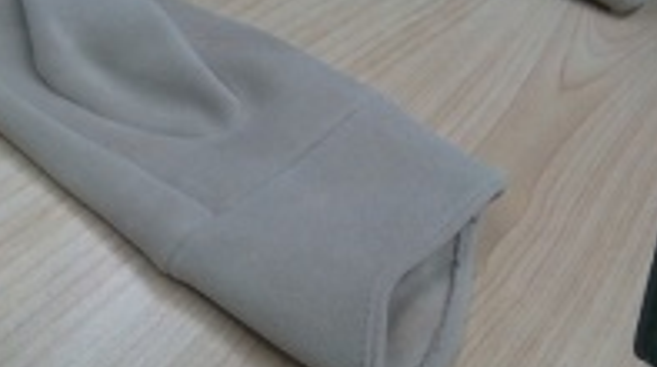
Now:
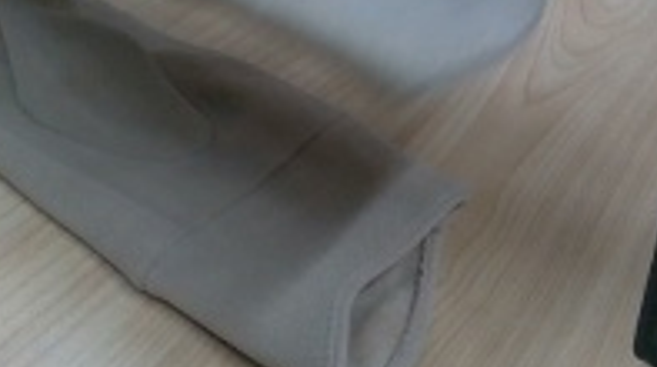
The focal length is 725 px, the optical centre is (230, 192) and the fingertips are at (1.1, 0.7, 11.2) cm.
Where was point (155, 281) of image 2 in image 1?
[180, 265]
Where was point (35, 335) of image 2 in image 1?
[52, 318]
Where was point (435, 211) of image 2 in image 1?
[473, 200]
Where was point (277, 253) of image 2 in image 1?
[309, 238]
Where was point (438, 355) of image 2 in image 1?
[474, 352]
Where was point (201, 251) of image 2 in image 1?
[229, 235]
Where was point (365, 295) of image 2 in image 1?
[401, 286]
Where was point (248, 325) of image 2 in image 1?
[279, 314]
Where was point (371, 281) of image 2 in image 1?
[408, 272]
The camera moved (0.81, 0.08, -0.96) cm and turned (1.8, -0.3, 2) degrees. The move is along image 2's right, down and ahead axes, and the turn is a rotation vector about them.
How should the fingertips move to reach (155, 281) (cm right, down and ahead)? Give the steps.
Match in image 1: (180, 265)
Lens distortion: small
Without the rotation = (180, 265) rotated by (-1.8, 0.3, -2) degrees = (187, 290)
Disparity in x = 187 − 155 = 32 px
Pixels from centre = 187 − 230 = -43 px
Depth = (focal length × move right − pixels from centre × move ahead) ÷ disparity = (725 × 0.81 − (-43) × (-0.96)) ÷ 32 = (587.25 − 41.28) ÷ 32 = 545.97 ÷ 32 = 17.1 cm
Right of the camera = (x − centre x) × depth ÷ focal length = (155 − 230) × 17.1 ÷ 725 = -1.8 cm
Down from the camera = (y − centre y) × depth ÷ focal length = (281 − 192) × 17.1 ÷ 725 = 2.1 cm
Offset = (right, down, depth) − fingertips = (-1.8, 2.1, 17.1) − (1.1, 0.7, 11.2) = (-2.9, 1.4, 5.9) cm
If I closed now, would that point be between the fingertips? no
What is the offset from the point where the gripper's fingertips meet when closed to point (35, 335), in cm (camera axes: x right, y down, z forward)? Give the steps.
Match in image 1: (52, 318)
Lens distortion: small
Without the rotation = (52, 318) rotated by (-1.8, 0.3, -2) degrees = (60, 348)
Disparity in x = 60 − 35 = 25 px
Pixels from centre = 60 − 230 = -170 px
Depth = (focal length × move right − pixels from centre × move ahead) ÷ disparity = (725 × 0.81 − (-170) × (-0.96)) ÷ 25 = (587.25 − 163.2) ÷ 25 = 424.05 ÷ 25 = 17.0 cm
Right of the camera = (x − centre x) × depth ÷ focal length = (35 − 230) × 17.0 ÷ 725 = -4.6 cm
Down from the camera = (y − centre y) × depth ÷ focal length = (335 − 192) × 17.0 ÷ 725 = 3.4 cm
Offset = (right, down, depth) − fingertips = (-4.6, 3.4, 17.0) − (1.1, 0.7, 11.2) = (-5.7, 2.7, 5.8) cm
If I closed now, would that point be between the fingertips? no
